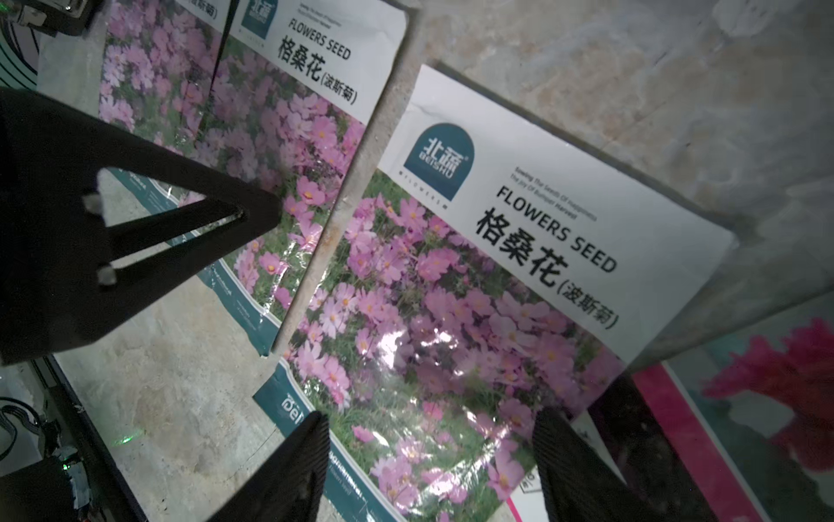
For the jaws to point directly at the magenta-bloom packet seen at (767, 384), the camera frame direction is up.
Relative to my fingers, the magenta-bloom packet seen at (767, 384) is on my right.
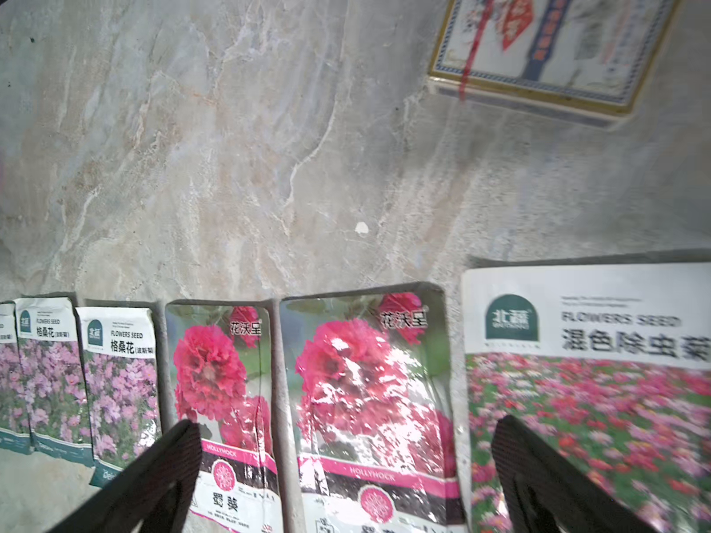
For the jaws to point directly at the red-and-white card box seen at (552, 54), the camera frame direction is up.
Relative to my fingers, the red-and-white card box seen at (552, 54) is on my right.
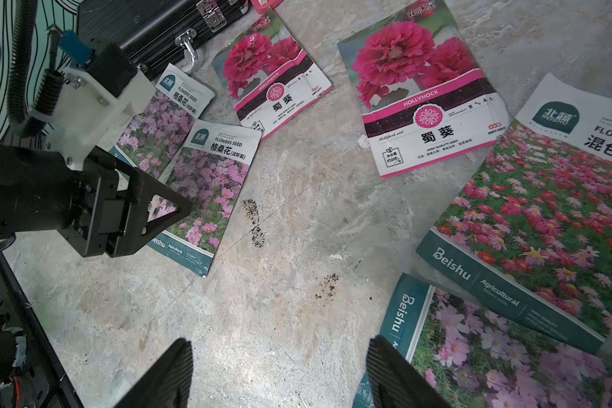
Relative to my fingers, the red-pink field packet seen at (544, 205) is on my right.
